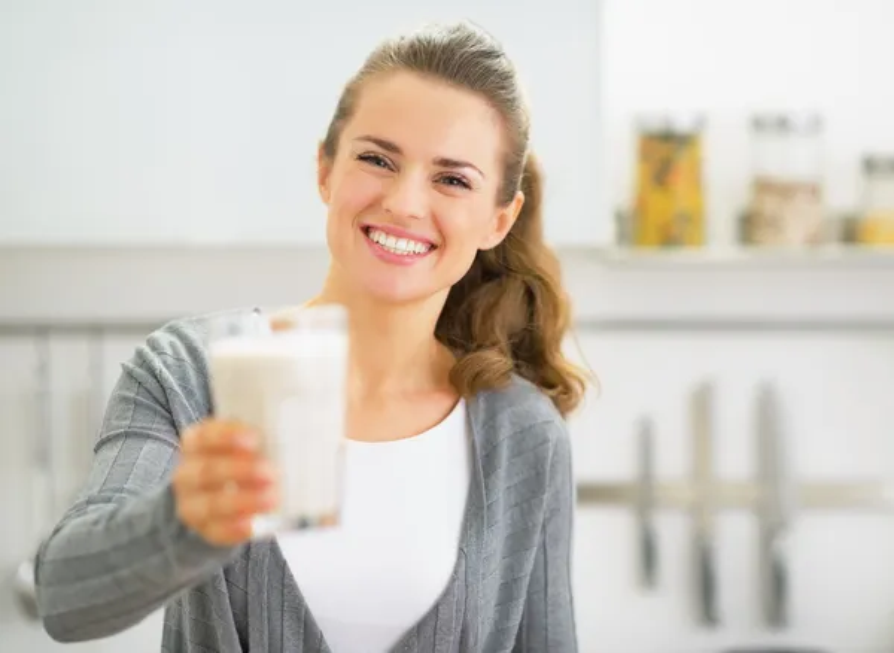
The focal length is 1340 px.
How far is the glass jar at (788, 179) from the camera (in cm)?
208.8
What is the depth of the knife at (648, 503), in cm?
228.3
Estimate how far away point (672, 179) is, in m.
2.098
